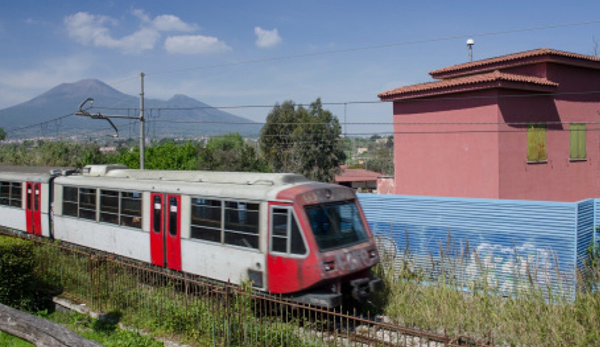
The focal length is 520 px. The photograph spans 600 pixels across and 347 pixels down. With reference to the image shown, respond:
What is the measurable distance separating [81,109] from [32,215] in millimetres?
4648

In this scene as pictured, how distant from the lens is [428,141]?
59.2 ft

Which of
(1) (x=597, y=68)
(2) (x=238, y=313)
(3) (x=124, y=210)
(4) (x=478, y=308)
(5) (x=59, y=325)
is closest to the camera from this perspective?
(5) (x=59, y=325)

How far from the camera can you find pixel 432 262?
11910 mm

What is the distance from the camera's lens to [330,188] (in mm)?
9582

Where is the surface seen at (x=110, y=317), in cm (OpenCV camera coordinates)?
(-340, 258, 929)

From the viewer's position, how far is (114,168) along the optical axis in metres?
15.1

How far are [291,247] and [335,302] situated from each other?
118cm

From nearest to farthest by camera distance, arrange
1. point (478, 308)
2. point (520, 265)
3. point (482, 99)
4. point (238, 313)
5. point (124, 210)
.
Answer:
point (238, 313), point (478, 308), point (520, 265), point (124, 210), point (482, 99)

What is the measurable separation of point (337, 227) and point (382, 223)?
4.24m

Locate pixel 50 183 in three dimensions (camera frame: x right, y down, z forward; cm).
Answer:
(-765, 32, 1584)

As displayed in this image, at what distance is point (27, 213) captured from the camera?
16897 millimetres

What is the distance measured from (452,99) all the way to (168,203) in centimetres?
1040

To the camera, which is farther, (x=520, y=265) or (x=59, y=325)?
(x=520, y=265)

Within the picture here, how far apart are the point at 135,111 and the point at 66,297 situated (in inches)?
854

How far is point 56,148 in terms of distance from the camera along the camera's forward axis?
42.6 m

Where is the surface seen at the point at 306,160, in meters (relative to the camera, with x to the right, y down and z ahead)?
(0.64, -1.19, 47.74)

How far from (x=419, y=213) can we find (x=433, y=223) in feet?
1.38

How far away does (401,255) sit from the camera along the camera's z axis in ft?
41.6

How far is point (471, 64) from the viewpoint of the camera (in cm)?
2066

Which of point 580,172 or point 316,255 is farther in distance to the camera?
point 580,172

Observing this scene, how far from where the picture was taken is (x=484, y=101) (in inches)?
642

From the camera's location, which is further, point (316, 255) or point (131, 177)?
point (131, 177)
